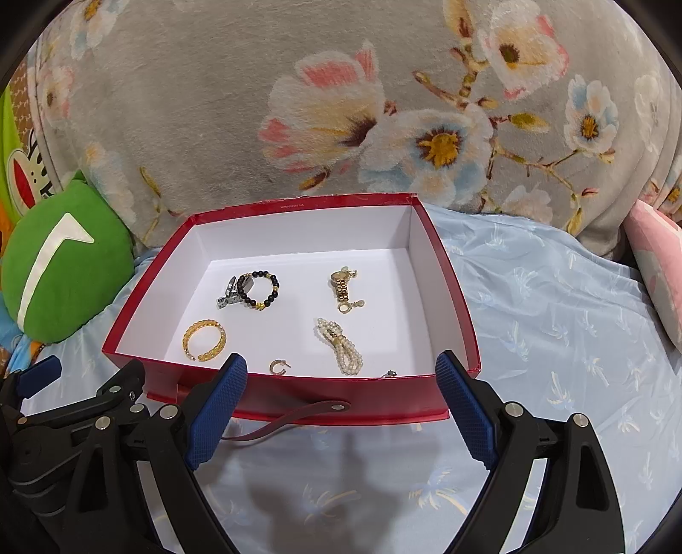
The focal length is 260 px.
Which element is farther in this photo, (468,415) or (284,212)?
(284,212)

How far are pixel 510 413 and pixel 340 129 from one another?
1.194 ft

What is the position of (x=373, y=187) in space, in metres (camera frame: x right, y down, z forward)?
(0.049, -0.158, 0.400)

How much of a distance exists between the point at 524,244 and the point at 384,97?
0.301 m

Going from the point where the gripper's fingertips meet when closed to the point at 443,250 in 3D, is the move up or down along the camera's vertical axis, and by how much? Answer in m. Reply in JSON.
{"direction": "up", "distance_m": 0.070}

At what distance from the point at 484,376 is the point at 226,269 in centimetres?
37.6

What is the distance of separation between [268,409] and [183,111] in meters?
0.399

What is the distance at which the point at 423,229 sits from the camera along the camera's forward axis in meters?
0.294

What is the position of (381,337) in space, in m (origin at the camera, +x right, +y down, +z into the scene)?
(0.041, 0.054, 0.275)

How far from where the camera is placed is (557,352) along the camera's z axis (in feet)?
0.786

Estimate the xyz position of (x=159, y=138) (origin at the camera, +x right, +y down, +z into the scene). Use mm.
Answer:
(-284, -229, 287)

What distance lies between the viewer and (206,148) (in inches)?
12.64

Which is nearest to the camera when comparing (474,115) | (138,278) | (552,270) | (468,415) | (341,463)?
(468,415)

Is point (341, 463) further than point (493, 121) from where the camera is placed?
No

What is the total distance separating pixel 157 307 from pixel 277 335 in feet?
0.518

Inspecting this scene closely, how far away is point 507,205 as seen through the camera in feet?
1.321

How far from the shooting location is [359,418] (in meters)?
0.207

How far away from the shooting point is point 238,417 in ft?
0.707

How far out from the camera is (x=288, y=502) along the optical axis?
155 millimetres

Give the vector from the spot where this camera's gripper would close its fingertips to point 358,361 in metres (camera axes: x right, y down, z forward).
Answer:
(0.014, 0.036, 0.119)

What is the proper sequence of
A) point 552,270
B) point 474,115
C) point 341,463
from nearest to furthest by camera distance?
point 341,463 < point 474,115 < point 552,270

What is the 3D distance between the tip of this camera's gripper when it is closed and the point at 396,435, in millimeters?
126

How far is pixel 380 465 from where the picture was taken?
0.591 feet

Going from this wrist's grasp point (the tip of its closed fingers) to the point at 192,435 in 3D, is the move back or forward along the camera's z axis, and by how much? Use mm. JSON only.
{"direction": "back", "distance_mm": 71}

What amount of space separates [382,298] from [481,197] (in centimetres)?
27.8

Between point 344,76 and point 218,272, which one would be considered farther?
point 218,272

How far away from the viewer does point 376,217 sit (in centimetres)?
34.3
